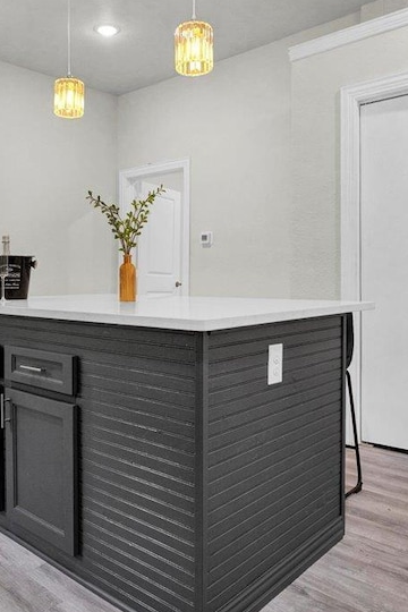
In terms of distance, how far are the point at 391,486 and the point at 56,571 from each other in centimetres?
175

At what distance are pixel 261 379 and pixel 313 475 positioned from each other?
1.85 feet

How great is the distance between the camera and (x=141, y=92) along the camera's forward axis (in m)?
5.90

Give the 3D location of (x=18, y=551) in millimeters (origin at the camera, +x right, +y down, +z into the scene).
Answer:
(-706, 930, 2070)

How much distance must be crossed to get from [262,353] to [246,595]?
2.42 feet

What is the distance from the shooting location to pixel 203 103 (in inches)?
208

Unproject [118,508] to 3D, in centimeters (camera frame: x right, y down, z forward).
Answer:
(-27, 63, 172)

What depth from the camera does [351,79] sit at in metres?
3.57

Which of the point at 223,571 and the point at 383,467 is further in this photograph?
the point at 383,467

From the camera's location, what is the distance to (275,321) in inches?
68.2

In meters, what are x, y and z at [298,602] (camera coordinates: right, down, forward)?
(0.30, 0.95, 1.83)

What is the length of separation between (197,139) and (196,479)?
14.2ft

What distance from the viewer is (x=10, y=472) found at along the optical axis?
2104 mm

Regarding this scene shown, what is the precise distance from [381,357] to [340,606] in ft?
6.49

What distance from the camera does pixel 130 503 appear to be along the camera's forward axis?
168cm

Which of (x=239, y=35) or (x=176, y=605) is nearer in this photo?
(x=176, y=605)

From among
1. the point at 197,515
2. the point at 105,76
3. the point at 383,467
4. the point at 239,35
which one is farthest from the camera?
the point at 105,76

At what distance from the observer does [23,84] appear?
5.28 metres

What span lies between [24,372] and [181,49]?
1539 mm

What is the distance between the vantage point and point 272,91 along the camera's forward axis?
4.78 metres

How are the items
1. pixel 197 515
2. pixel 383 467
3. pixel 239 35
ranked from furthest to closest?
1. pixel 239 35
2. pixel 383 467
3. pixel 197 515

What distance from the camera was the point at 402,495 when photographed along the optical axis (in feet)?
9.14
